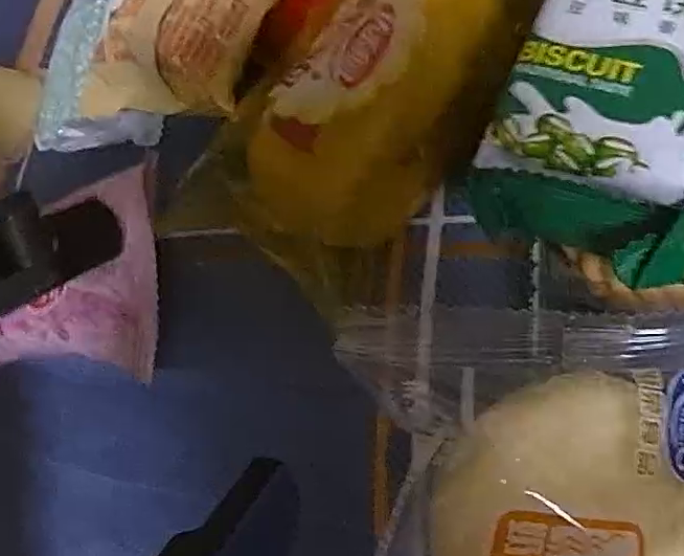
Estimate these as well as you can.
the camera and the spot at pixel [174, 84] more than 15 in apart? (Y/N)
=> N
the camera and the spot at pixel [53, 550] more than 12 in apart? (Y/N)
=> N
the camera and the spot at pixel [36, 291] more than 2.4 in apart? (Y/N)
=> Y
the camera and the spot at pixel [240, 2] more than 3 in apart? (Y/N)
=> Y
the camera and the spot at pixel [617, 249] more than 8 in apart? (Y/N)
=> N
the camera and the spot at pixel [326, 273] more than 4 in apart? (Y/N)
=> Y
